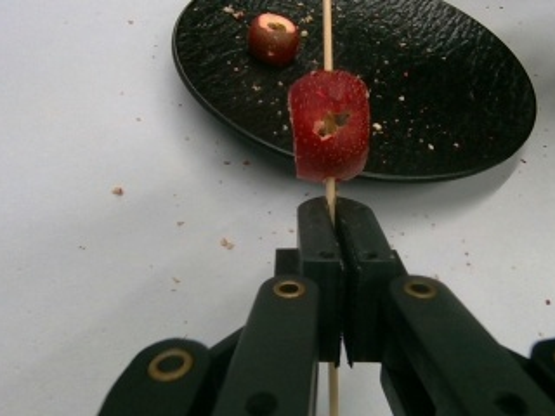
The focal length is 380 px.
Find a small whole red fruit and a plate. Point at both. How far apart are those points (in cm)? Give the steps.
Small whole red fruit: at (271, 32), depth: about 20.7 cm
Plate: at (453, 99), depth: about 21.9 cm
Difference in the image plane: about 11.1 cm
Depth difference = 21.9 - 20.7 = 1.2 cm
Total distance = sqrt(difference in the image plane^2 + depth difference^2) = sqrt(11.1^2 + 1.2^2) = 11.2 cm
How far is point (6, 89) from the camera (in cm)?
19.4
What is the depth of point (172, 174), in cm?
17.4
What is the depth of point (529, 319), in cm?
15.1
